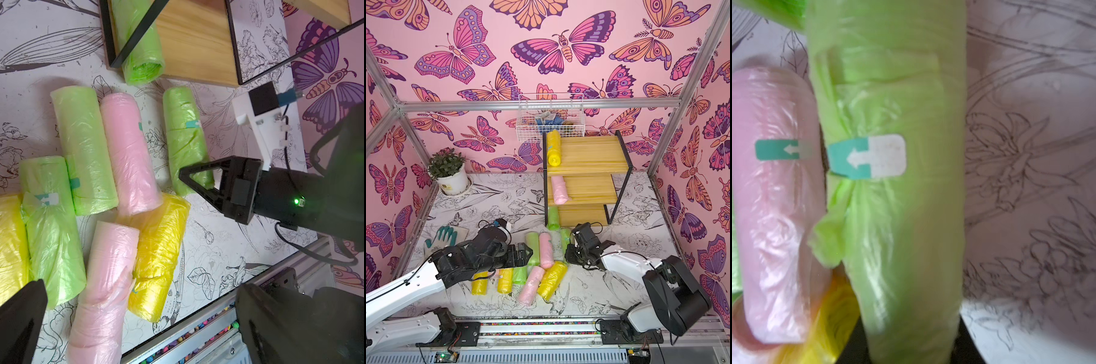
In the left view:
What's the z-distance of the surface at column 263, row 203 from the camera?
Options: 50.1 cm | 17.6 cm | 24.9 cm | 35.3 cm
24.9 cm
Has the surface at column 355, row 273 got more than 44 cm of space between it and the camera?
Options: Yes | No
Yes
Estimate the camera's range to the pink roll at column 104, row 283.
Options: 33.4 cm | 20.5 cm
20.5 cm
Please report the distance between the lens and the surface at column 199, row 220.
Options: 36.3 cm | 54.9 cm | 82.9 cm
36.3 cm
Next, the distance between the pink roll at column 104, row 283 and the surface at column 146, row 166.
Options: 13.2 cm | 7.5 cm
13.2 cm
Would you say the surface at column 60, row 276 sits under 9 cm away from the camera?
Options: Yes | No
No
